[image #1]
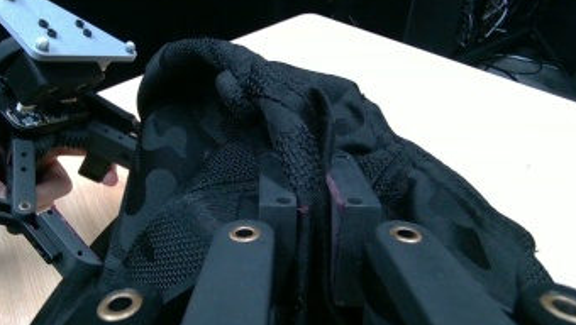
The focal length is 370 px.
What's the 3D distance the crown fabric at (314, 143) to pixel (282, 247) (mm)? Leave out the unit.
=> 29
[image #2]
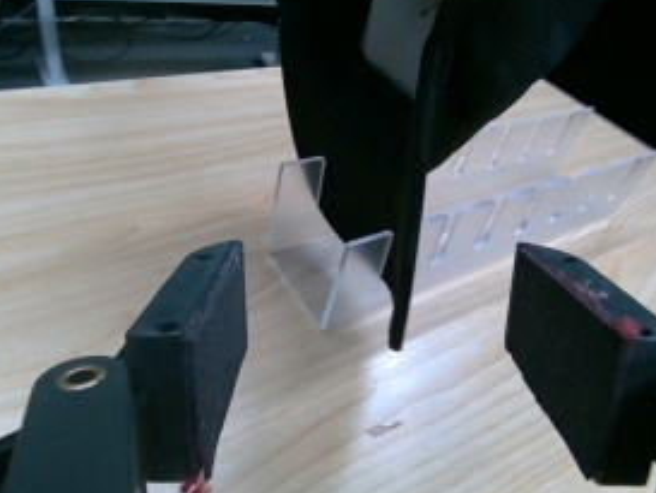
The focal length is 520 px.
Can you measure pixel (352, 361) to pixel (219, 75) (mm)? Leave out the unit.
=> 313
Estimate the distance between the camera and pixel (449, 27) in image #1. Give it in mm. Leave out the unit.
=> 1389
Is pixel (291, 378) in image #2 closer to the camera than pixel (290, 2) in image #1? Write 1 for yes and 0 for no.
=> 1
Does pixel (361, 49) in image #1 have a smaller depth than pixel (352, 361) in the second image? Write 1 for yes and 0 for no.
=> 0
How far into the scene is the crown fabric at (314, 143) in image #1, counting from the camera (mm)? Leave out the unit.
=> 96
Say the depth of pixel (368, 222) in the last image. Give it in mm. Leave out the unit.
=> 275
